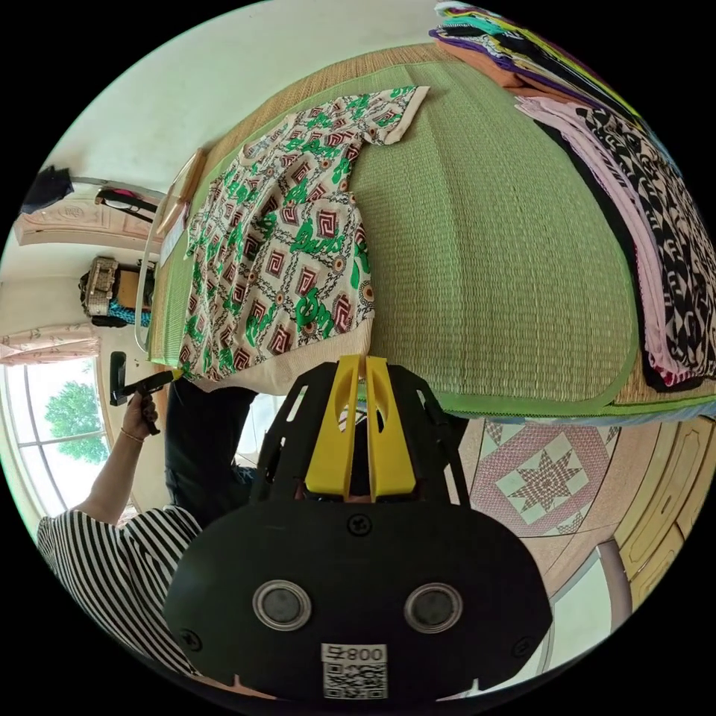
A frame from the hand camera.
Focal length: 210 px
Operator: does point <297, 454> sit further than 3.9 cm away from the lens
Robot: Yes
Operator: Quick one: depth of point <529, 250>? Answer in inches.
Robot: ~6.4 in
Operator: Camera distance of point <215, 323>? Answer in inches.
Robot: ~15.8 in
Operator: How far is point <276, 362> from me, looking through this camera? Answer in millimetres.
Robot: ~312 mm
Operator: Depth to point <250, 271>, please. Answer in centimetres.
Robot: ~34.7 cm
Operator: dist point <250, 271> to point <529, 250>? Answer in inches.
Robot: ~17.3 in
